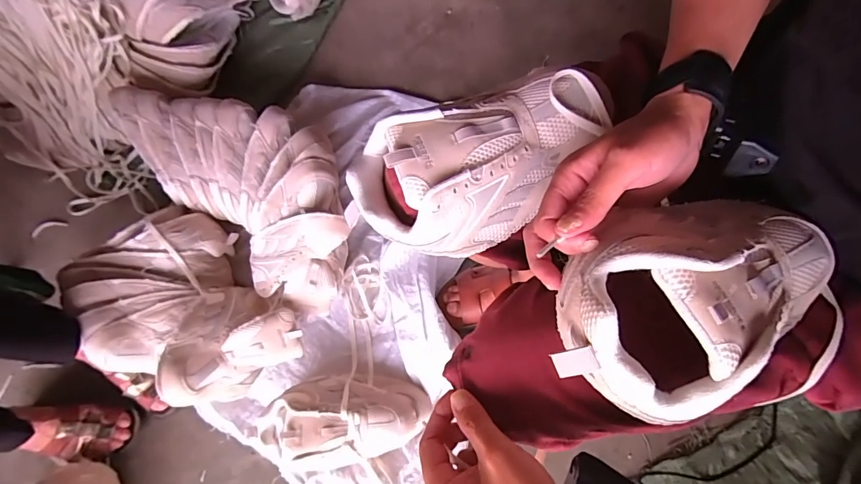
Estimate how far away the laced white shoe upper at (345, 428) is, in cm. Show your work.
Edges: (259, 440), (427, 395)
Physical size ≈ 29.2 cm
Size in the image = √((427 - 259)² + (440 - 395)²) = 174 px
Focal length ≈ 430 px
Distance from the camera = focal length · physical size / size in the image = 430 · 29.2 / 174 = 72.2 cm
